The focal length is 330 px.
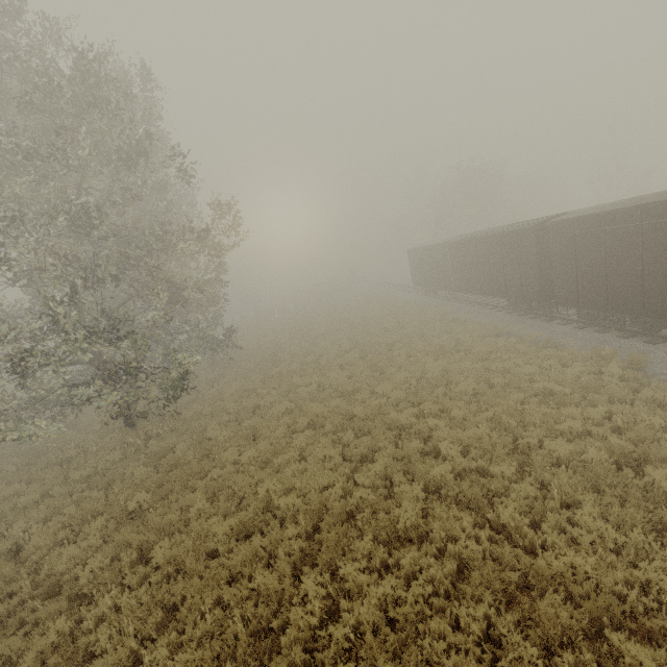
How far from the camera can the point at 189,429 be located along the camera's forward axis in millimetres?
14109

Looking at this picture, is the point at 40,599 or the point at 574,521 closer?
the point at 574,521

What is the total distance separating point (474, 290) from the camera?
71.9 ft

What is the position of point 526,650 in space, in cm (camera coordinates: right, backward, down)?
(245, -423, 403)

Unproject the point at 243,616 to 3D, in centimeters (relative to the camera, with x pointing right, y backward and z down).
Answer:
(-159, -590, 500)

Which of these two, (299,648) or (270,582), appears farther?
(270,582)

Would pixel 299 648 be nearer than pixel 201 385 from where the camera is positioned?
Yes

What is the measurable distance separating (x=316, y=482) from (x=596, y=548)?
584cm

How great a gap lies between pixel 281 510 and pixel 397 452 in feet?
10.9

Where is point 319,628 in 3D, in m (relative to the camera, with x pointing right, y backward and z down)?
(-0.23, -5.42, 4.80)

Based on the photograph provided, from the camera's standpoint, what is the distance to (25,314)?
14820 millimetres

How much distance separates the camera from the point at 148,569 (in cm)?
726

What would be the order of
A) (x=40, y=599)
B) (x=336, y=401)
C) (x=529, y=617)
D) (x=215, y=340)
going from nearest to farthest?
(x=529, y=617) → (x=40, y=599) → (x=336, y=401) → (x=215, y=340)

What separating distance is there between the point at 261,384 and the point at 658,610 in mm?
15687

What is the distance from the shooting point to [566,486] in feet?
22.2

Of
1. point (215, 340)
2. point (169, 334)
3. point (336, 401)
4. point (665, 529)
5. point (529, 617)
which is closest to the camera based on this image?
point (529, 617)

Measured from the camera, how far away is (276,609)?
19.5 ft

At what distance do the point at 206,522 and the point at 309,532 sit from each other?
2.60 m

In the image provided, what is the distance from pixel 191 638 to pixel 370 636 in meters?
3.16

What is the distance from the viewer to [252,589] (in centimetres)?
648

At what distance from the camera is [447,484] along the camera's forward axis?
25.7ft
